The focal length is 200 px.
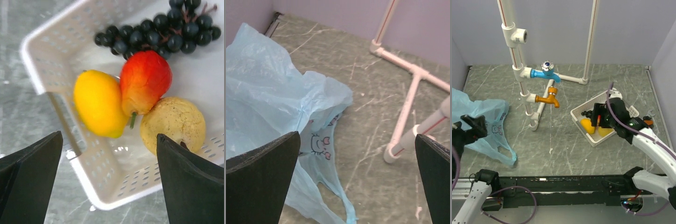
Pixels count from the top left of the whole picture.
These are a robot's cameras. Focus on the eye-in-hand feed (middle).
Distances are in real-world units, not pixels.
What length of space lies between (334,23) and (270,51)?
434mm

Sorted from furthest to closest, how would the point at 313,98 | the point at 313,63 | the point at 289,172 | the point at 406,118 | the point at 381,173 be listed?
the point at 313,63, the point at 406,118, the point at 381,173, the point at 313,98, the point at 289,172

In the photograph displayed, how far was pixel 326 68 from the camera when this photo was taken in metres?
0.653

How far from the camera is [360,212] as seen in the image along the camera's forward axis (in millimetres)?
450

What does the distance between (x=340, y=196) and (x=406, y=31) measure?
60.5 cm

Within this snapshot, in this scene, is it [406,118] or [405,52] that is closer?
[406,118]

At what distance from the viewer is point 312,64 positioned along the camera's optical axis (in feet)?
2.137

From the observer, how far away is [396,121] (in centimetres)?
59.7

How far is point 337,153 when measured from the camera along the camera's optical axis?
514 mm

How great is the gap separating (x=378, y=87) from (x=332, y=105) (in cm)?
35.3

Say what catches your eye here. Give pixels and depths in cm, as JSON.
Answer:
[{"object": "bag", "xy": [247, 102], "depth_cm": 33.3}]

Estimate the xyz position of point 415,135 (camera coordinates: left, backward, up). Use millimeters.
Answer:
(-150, -374, -46)

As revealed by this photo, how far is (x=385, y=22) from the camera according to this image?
2.058 feet

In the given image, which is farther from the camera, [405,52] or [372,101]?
[405,52]

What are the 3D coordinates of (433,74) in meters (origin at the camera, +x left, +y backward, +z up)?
(-0.373, -0.749, 0.150)

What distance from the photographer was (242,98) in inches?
13.01

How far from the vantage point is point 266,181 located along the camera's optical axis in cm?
10.5

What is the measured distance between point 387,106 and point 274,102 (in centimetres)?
39.3
